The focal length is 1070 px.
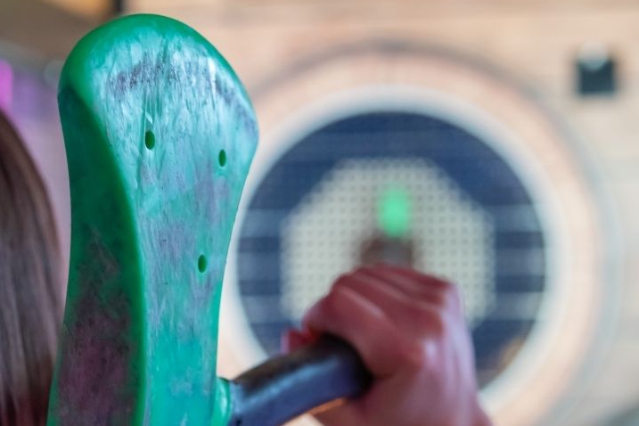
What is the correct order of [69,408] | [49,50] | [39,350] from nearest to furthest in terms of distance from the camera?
1. [69,408]
2. [39,350]
3. [49,50]

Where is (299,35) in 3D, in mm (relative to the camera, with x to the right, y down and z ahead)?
(-57, -484, 2930)

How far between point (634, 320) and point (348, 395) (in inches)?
90.6

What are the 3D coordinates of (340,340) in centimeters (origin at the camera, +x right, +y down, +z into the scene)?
(1, 8, 66)

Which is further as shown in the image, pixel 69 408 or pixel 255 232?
pixel 255 232

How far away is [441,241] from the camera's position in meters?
2.87

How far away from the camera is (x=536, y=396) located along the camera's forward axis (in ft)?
9.19

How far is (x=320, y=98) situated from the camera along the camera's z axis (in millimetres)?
2913

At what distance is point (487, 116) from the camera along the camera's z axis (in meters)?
2.87

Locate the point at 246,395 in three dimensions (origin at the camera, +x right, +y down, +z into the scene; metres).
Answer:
(-0.04, 0.09, 0.51)

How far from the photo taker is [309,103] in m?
2.91

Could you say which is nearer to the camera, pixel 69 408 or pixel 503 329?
pixel 69 408

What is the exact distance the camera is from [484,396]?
281 cm

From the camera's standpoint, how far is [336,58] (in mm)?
2912

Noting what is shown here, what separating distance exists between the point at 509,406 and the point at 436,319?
221 cm

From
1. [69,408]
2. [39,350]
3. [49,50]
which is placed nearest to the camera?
[69,408]

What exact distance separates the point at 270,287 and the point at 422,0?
87cm

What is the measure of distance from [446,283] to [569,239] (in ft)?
7.12

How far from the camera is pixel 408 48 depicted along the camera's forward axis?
9.48 ft

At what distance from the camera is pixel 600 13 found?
286 cm

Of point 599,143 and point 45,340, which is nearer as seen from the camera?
point 45,340

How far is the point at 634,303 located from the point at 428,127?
2.30ft

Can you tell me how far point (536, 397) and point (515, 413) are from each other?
2.6 inches
